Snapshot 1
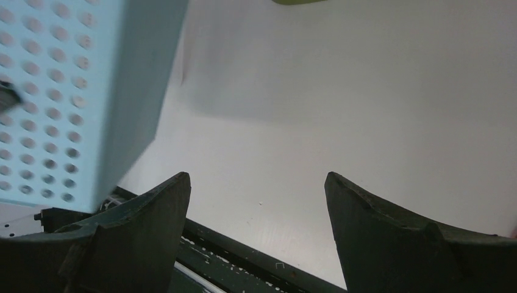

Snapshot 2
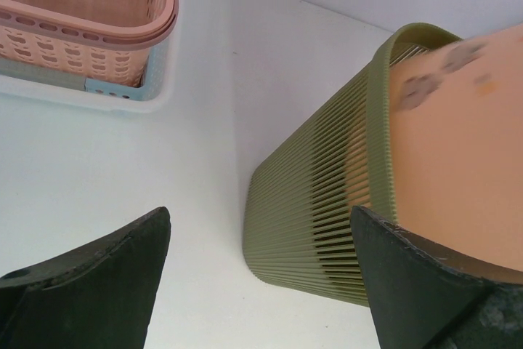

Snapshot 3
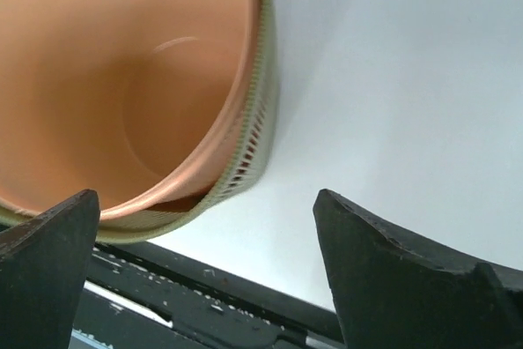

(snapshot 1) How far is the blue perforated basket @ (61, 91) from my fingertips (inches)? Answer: 6.5 inches
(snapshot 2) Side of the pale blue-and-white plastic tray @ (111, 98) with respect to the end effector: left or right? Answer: Left
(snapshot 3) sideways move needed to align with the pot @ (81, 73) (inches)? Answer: 5.3 inches to the left
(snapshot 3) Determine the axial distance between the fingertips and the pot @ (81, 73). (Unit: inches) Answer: 9.2 inches
